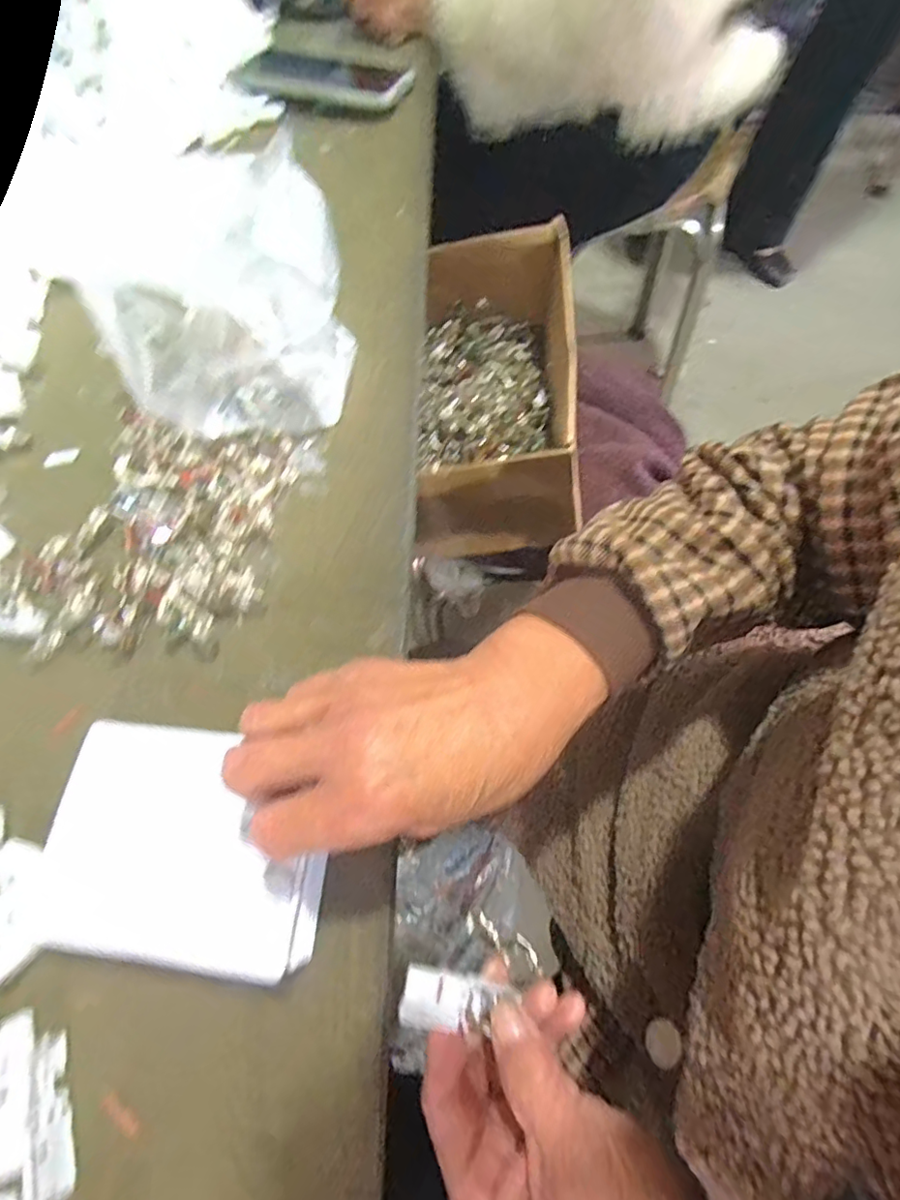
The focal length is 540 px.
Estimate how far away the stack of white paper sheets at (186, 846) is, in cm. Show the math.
Edge pixels: (43, 857), (324, 857)
Actual span ≈ 13.5 cm
Span in pixels = 324 - 43 = 281 px
Distance = focal length * actual span / span in pixels = 540 * 13.5 / 281 = 25.9 cm
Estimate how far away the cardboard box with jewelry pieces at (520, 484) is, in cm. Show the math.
Edge pixels: (499, 235), (497, 554)
Actual span ≈ 31.1 cm
Span in pixels = sqrt((499 - 497)^2 + (554 - 235)^2) = 319 px
Distance = focal length * actual span / span in pixels = 540 * 31.1 / 319 = 52.6 cm
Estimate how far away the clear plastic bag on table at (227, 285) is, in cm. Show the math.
Edge pixels: (281, 132), (281, 434)
Actual span ≈ 18.6 cm
Span in pixels = 434 - 132 = 302 px
Distance = focal length * actual span / span in pixels = 540 * 18.6 / 302 = 33.3 cm
